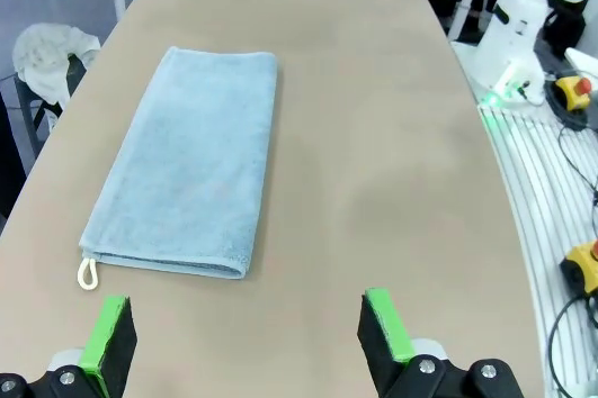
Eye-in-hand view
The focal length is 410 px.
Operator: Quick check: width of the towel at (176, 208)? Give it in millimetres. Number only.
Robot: 176
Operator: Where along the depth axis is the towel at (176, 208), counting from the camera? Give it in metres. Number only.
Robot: 0.428
